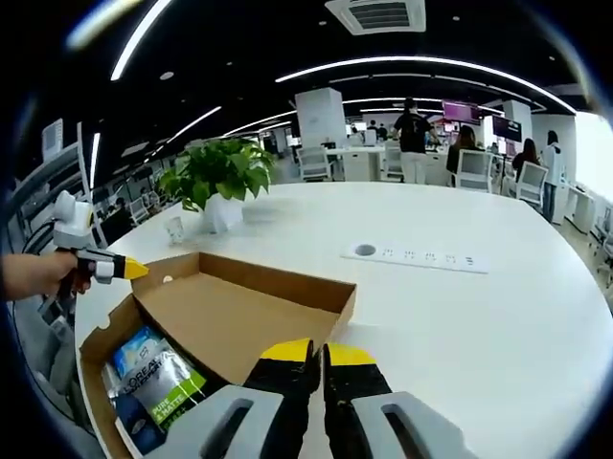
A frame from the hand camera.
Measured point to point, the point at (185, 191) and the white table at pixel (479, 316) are 71cm apart.
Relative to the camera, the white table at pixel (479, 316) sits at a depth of 20cm.
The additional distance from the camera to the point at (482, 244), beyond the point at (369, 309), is 7cm.
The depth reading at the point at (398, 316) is 24cm.
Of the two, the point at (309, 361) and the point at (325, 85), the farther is the point at (325, 85).
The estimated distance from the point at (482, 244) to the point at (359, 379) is 44cm.
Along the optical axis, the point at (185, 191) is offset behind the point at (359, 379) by 41cm.
